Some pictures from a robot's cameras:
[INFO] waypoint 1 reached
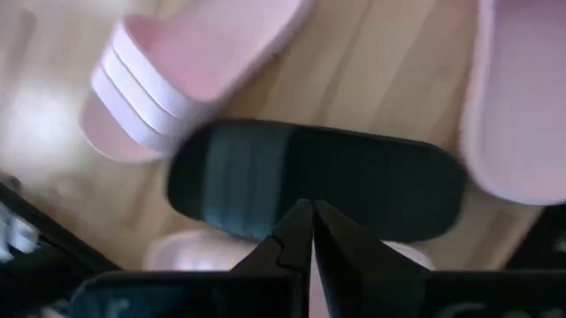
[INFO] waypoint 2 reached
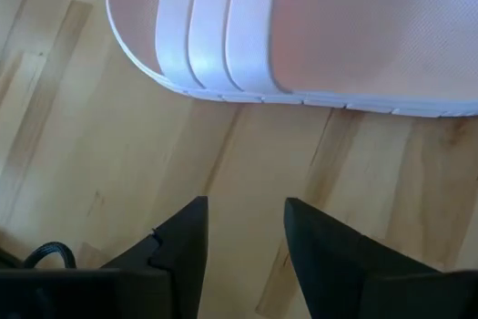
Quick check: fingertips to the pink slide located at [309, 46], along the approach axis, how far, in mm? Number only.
108
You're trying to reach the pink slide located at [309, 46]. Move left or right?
right
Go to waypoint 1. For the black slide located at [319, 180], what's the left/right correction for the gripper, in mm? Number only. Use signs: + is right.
16
